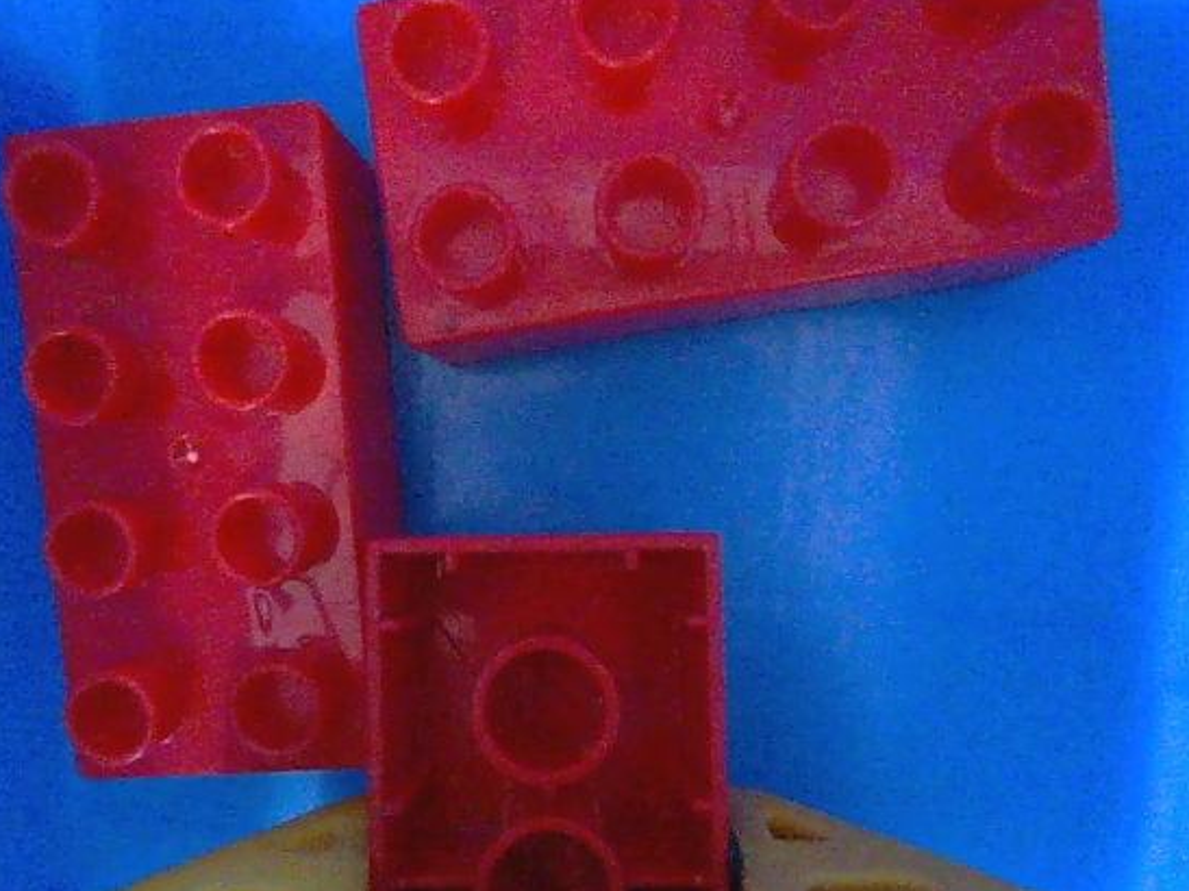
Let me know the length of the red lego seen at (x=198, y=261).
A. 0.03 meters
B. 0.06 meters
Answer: B
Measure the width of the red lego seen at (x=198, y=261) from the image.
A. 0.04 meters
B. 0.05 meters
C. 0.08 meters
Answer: A
